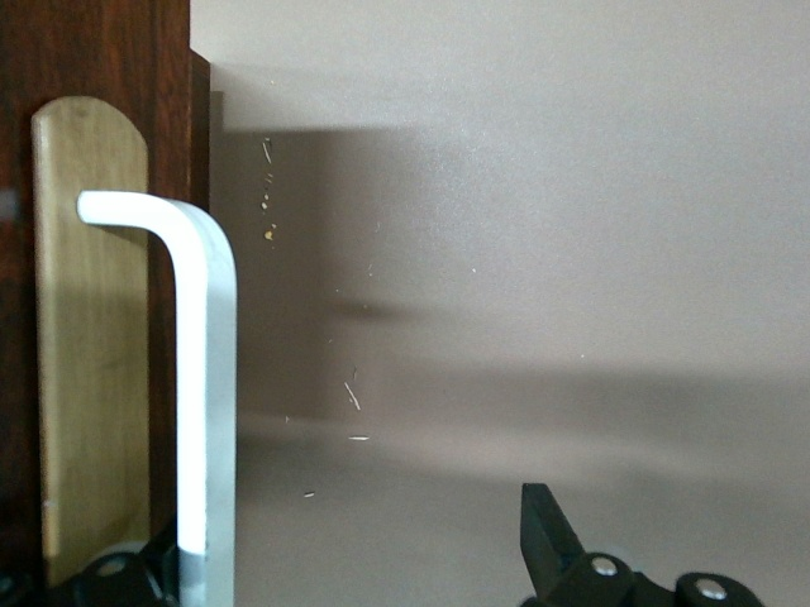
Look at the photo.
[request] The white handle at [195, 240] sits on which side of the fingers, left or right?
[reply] left
